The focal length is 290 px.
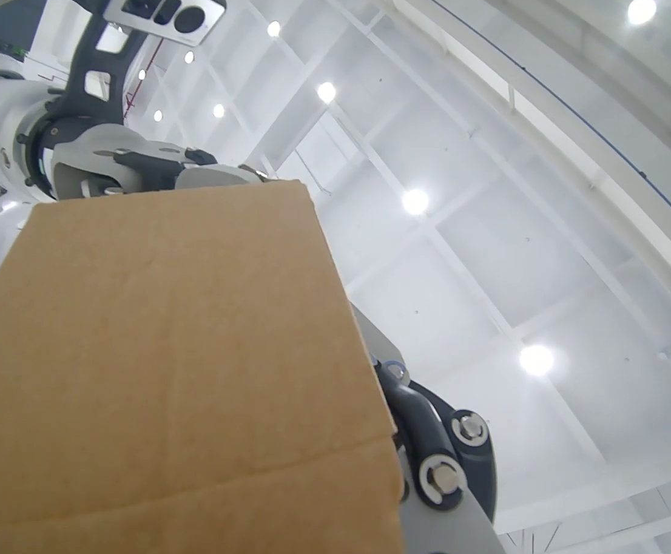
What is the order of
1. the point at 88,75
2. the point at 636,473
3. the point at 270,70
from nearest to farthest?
1. the point at 88,75
2. the point at 636,473
3. the point at 270,70

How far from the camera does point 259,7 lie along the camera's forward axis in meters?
6.12

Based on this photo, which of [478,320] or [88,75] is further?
[478,320]

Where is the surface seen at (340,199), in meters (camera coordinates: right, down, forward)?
(0.099, -1.651, 6.285)

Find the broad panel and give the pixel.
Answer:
[167, 352]

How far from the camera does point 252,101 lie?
6.59 meters

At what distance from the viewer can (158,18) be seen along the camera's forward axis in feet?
0.44

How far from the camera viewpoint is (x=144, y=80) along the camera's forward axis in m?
7.25

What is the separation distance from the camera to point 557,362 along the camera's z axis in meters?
4.62

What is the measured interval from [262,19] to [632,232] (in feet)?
25.94

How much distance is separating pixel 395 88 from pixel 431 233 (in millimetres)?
2823

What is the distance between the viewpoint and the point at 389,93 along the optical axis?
5544mm

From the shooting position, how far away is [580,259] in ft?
14.20

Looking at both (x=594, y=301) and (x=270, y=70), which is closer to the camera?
(x=594, y=301)

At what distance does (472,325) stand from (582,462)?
9.469ft

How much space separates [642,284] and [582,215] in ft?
4.19

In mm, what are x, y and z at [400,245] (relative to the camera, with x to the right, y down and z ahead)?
(1281, -623, 5797)

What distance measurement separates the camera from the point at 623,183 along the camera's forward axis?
11.733 feet
